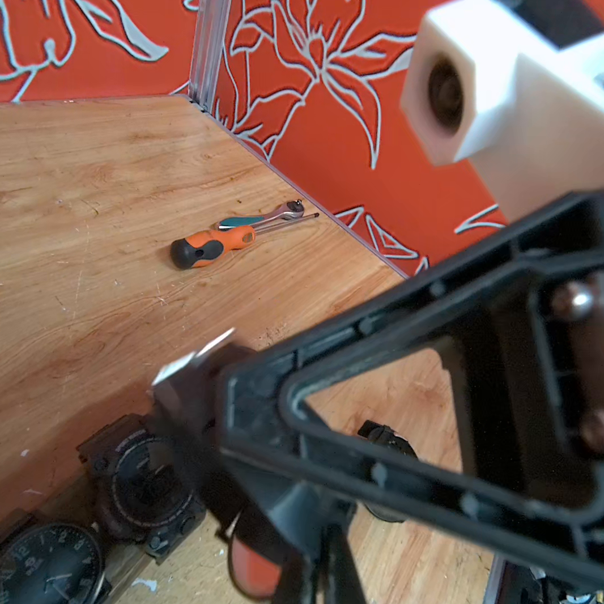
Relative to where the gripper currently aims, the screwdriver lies 9 cm left and 1 cm up.
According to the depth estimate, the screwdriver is 28 cm from the camera.
